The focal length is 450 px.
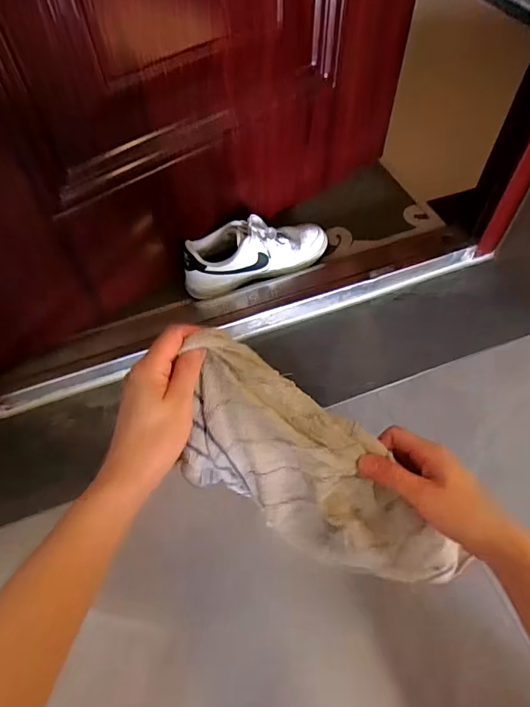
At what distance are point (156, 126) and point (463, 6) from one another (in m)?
1.847

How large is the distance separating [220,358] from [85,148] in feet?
1.228

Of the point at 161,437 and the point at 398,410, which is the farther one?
the point at 398,410

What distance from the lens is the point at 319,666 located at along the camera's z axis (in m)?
0.533

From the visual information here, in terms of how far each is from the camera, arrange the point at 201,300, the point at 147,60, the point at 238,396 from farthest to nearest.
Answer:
1. the point at 201,300
2. the point at 147,60
3. the point at 238,396

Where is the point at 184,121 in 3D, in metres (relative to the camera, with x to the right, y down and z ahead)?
(-0.113, -0.327, 0.633)

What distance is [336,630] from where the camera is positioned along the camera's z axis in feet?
1.783

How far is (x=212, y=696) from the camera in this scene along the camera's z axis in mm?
543

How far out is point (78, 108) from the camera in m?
0.524

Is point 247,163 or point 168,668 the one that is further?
point 247,163

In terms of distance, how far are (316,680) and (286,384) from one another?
0.385 m

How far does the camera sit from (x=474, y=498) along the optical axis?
35.2cm

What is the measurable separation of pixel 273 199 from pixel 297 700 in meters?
0.759

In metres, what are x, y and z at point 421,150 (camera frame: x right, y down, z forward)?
(0.781, -1.017, 2.248)

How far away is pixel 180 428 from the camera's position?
34.0cm

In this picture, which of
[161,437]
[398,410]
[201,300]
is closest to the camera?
[161,437]

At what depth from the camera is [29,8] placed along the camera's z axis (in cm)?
44.1

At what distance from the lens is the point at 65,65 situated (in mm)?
490

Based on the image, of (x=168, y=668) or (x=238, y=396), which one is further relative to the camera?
(x=168, y=668)

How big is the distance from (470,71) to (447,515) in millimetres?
2144

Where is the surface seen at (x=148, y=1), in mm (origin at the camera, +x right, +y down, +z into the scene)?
(-129, -392, 499)

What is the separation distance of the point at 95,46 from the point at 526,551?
63.4 cm

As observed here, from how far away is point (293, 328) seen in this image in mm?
813
